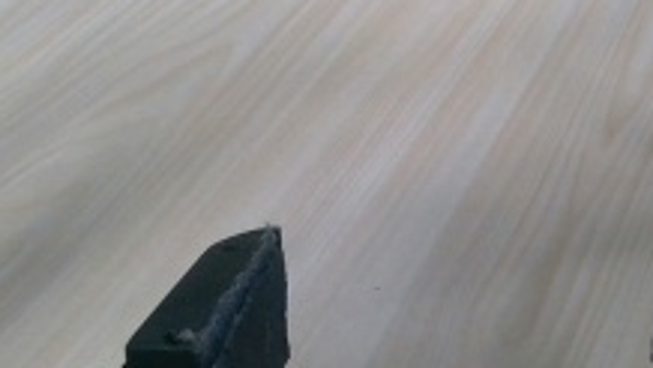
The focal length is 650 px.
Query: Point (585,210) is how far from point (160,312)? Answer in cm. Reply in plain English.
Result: Point (160,312) and point (585,210) sit about 17.5 centimetres from each other.
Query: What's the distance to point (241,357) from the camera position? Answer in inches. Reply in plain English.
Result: Seen from the camera, point (241,357) lies at a depth of 3.1 inches.
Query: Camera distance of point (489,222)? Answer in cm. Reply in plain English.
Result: The camera sees point (489,222) at a depth of 21.6 centimetres.
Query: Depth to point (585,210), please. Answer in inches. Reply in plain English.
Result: Point (585,210) appears at a camera distance of 8.5 inches.
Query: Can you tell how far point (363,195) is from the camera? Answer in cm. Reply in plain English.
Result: From the viewpoint of this photo, point (363,195) is 23.1 centimetres away.
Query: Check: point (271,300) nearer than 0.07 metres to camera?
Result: Nope
